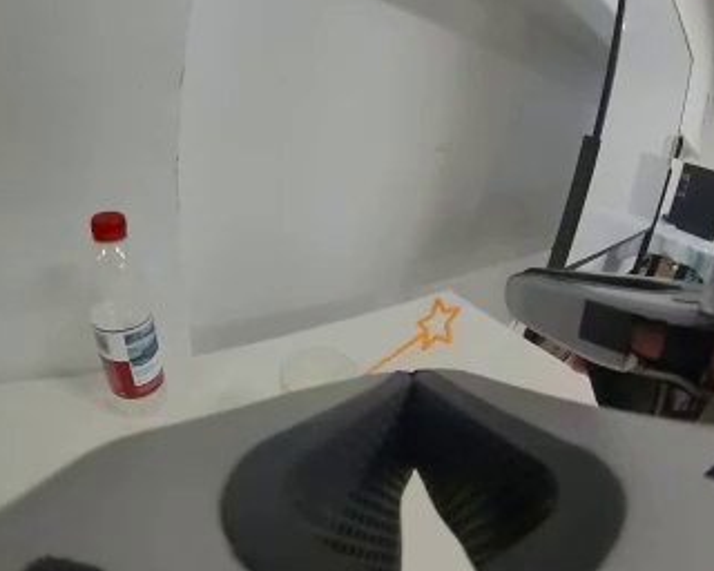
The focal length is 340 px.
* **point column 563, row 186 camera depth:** 114.9 cm
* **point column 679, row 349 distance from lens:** 11.6 cm
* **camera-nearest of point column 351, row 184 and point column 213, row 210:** Point column 213, row 210
